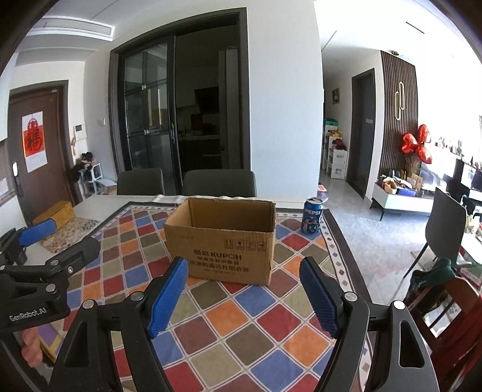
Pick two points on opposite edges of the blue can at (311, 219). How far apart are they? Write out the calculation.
Actual size ≈ 11.5 cm
Edges: (309, 234), (315, 197)
Size in pixels = √((315 − 309)² + (234 − 197)²) = 37 px
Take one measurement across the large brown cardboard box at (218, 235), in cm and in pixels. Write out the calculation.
Actual size ≈ 19.8 cm
Edges: (216, 280), (221, 199)
Size in pixels = √((221 − 216)² + (280 − 199)²) = 81 px
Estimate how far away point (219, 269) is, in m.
0.381
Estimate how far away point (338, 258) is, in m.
0.451
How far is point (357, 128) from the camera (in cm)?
273.0
